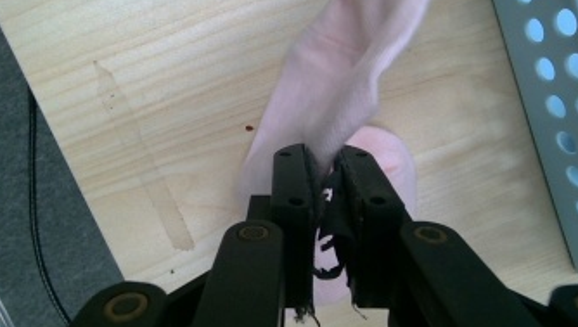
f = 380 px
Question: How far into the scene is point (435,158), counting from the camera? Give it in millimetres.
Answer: ~168 millimetres

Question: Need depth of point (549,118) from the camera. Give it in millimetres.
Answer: ~149 millimetres

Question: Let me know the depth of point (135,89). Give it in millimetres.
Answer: ~157 millimetres

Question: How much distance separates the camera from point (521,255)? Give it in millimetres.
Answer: ~178 millimetres

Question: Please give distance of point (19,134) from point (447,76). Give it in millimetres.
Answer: ~862 millimetres

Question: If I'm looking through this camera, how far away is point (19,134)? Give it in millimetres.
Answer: ~758 millimetres

